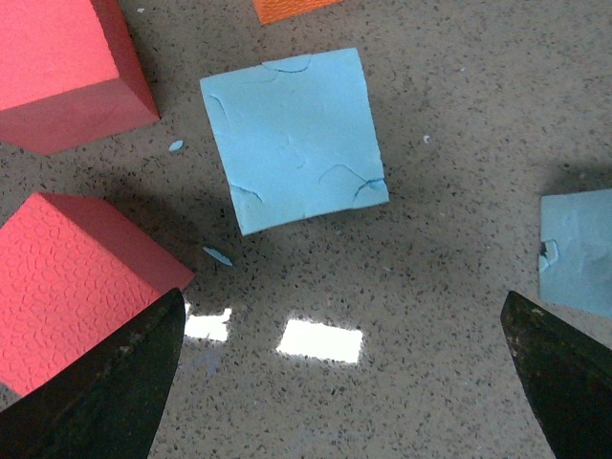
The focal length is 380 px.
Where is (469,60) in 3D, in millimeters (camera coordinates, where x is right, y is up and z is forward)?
(94, 99, 216)

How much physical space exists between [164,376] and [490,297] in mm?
190

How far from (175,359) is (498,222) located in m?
0.194

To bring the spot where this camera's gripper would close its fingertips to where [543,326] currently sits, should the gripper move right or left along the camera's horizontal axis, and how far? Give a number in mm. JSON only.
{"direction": "right", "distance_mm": 43}

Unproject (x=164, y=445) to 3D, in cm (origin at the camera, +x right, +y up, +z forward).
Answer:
(-7.2, -10.8, 19.4)

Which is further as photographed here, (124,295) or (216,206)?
(216,206)

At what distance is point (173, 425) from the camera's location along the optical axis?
19.5cm

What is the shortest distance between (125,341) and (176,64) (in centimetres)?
16.2

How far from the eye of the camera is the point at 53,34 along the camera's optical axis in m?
0.130

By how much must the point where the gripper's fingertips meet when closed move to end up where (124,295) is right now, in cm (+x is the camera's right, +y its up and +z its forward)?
(-7.4, -0.3, 3.3)

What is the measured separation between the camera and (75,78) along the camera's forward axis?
13.1 cm

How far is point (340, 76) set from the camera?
0.472ft

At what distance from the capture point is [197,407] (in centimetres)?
19.6

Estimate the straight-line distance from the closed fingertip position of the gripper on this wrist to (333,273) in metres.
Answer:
0.104

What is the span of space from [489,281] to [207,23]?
20.8 centimetres

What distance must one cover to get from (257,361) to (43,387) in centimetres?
14.2

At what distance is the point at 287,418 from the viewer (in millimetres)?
203

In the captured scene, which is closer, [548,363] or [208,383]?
[548,363]

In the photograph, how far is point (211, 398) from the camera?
0.647ft

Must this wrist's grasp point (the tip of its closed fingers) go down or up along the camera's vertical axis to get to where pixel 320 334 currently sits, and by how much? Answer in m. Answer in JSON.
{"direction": "down", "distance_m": 0.035}

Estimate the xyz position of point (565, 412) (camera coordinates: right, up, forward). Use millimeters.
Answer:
(54, -37, 79)

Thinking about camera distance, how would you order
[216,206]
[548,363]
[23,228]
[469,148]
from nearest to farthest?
[548,363], [23,228], [216,206], [469,148]

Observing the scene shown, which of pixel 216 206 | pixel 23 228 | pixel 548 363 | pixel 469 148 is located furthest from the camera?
pixel 469 148

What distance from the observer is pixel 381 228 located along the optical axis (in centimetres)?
20.9

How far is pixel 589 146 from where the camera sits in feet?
0.742

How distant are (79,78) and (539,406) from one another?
0.552 ft

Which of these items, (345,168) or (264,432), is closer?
(345,168)
